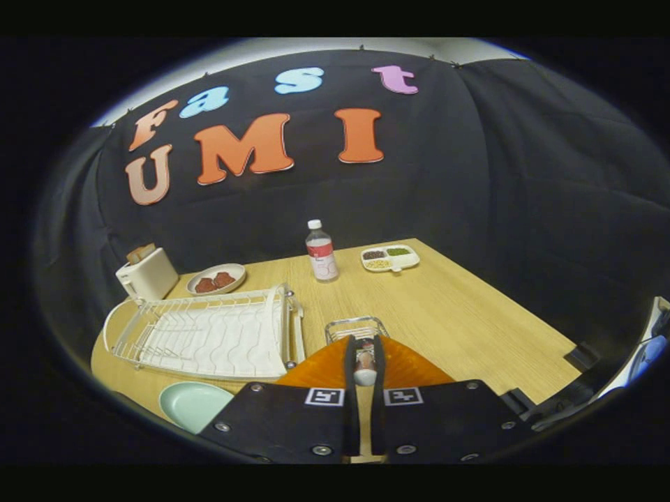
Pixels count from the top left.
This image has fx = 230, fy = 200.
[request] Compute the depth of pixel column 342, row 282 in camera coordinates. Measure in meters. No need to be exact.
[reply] Approximately 0.56 meters
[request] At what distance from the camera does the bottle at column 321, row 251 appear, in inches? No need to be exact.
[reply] Approximately 21 inches
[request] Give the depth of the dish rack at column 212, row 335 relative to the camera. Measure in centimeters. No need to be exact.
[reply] Approximately 40 centimeters
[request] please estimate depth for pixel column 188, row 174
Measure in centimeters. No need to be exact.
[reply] Approximately 63 centimeters
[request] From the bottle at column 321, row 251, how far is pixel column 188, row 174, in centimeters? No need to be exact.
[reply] Approximately 58 centimeters
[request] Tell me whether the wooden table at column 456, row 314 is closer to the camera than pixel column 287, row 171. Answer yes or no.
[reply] Yes
